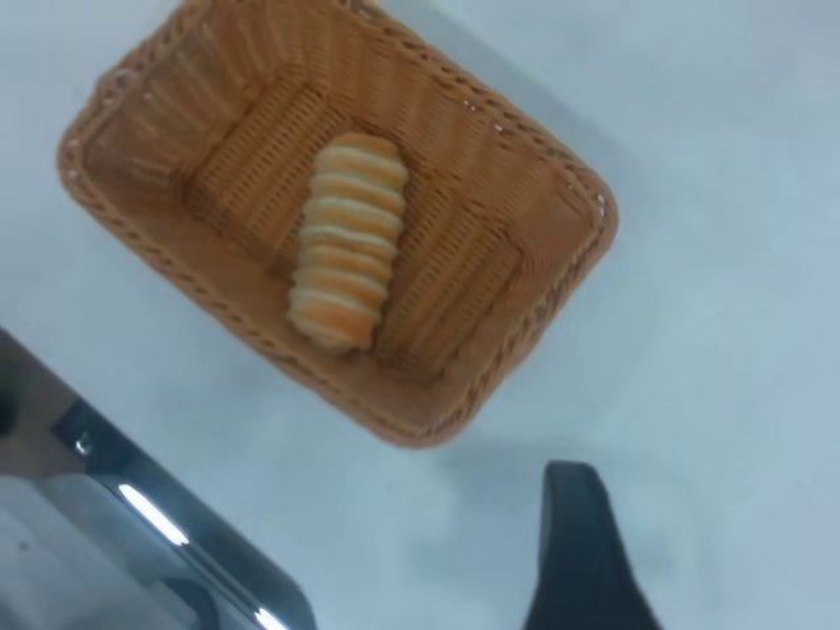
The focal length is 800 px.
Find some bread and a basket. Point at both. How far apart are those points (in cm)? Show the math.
Bread: at (355, 209), depth ≈ 50.2 cm
Basket: at (188, 154), depth ≈ 55.2 cm
Difference in the image plane ≈ 12.6 cm
Depth difference = 55.2 - 50.2 = 5.0 cm
Straight-line distance = √(difference in the image plane² + depth difference²) = √(12.6² + 5.0²) = 13.6 cm
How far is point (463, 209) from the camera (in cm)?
55.5
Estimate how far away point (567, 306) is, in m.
0.55
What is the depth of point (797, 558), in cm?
52.2
